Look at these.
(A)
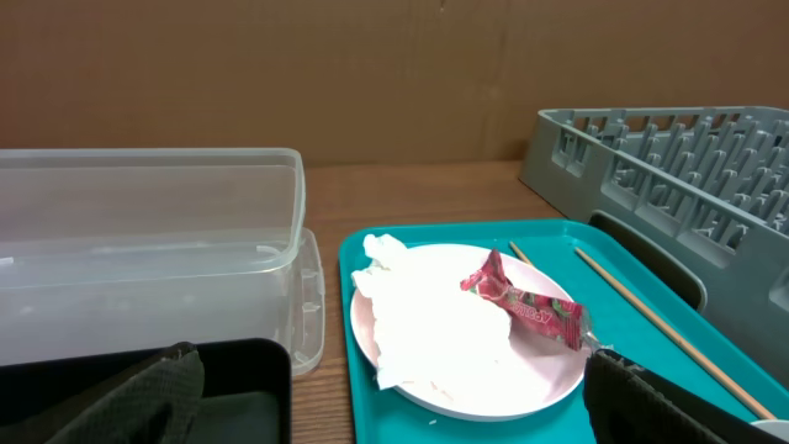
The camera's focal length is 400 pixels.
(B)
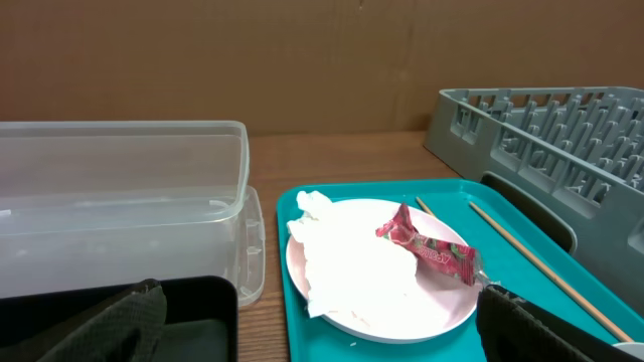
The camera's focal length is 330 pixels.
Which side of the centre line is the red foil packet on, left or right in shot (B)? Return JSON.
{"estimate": "right"}

